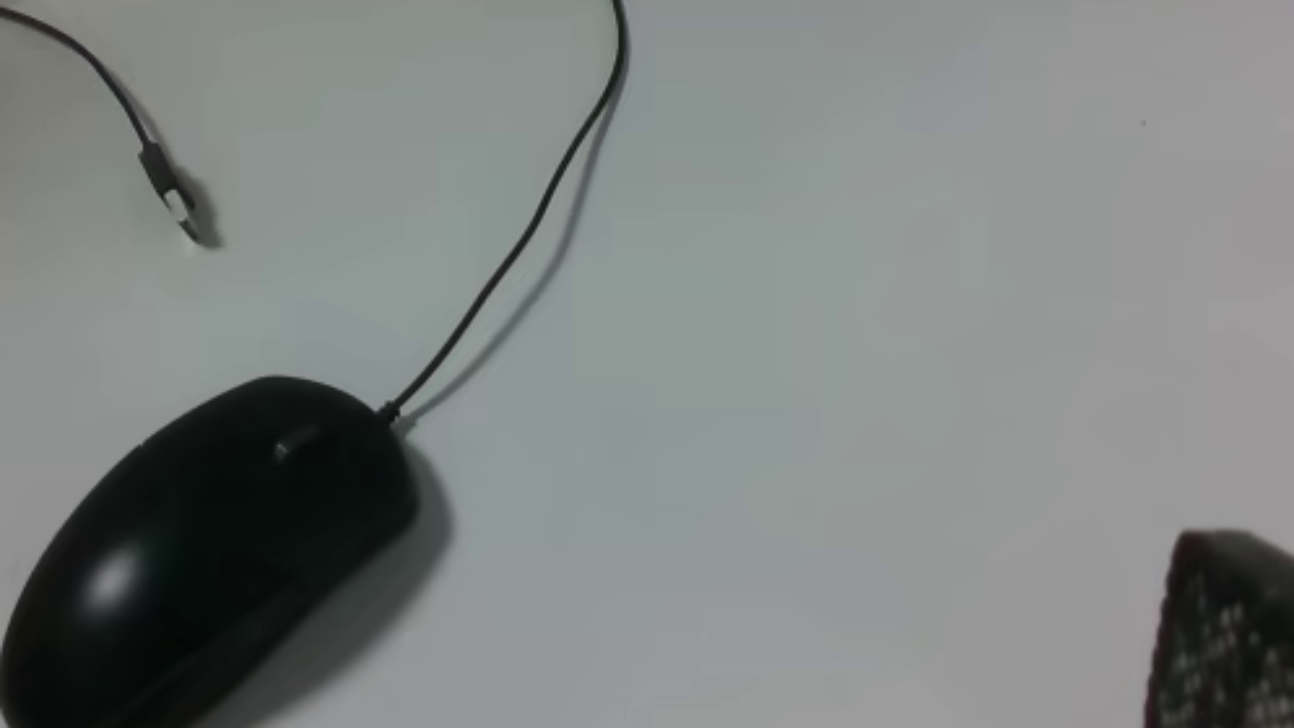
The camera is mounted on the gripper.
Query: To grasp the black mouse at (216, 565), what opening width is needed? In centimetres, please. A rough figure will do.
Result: 6
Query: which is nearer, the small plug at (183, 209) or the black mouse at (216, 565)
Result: black mouse
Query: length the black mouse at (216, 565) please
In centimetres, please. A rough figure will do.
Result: 11
